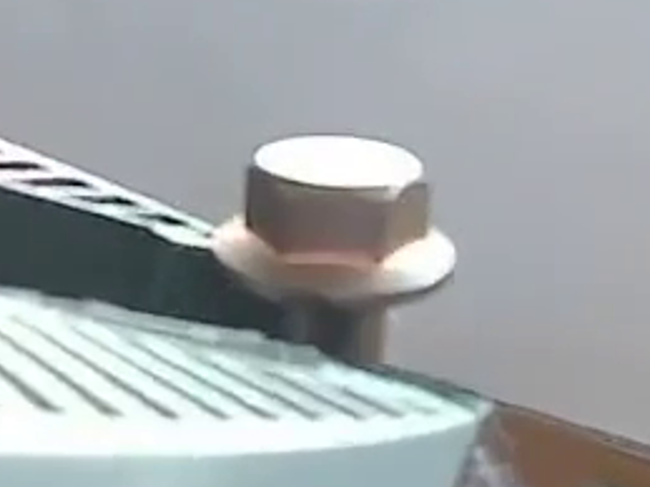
**Question:** How far off is the surface at (x=440, y=23) from whoever took this picture? Round it.
**Answer:** Approx. 0.46 metres

**Question:** Give the range difference of the surface at (x=174, y=192) relative to the surface at (x=503, y=131). Round it.
**Answer:** Approx. 0.12 metres

**Question:** From the camera, how far is the surface at (x=58, y=262)? Round it.
**Answer:** Approx. 0.10 metres

**Question:** the depth at the surface at (x=202, y=99)? Round it.
**Answer:** Approx. 0.55 metres

**Question:** How far does the camera sit from the surface at (x=447, y=347)? Round it.
**Answer:** Approx. 0.52 metres

**Question:** Need depth of the surface at (x=560, y=397) from the camera. Round it.
**Answer:** Approx. 0.50 metres

